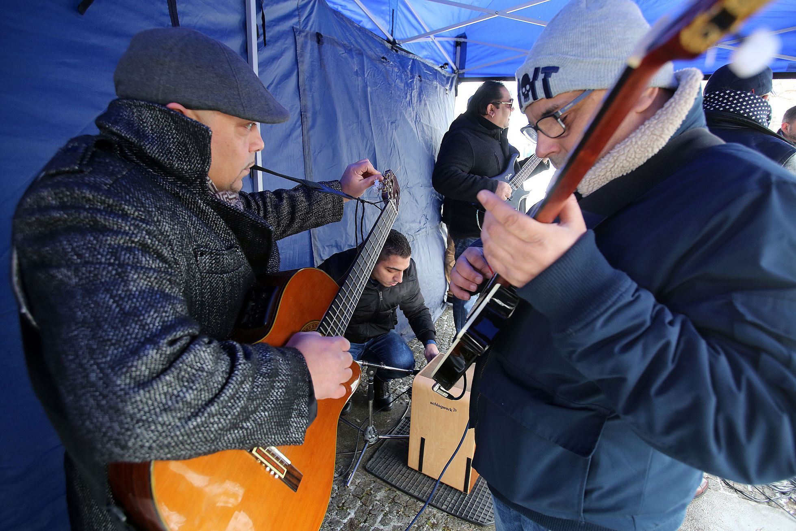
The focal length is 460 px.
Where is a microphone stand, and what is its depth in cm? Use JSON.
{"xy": [371, 428], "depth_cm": 167.0}
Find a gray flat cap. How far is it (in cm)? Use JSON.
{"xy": [194, 76], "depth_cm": 68.1}
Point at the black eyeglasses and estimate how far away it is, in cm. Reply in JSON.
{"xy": [551, 122], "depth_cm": 66.3}
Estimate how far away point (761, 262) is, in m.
0.471
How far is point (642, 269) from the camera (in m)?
0.544
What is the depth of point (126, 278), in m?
0.542
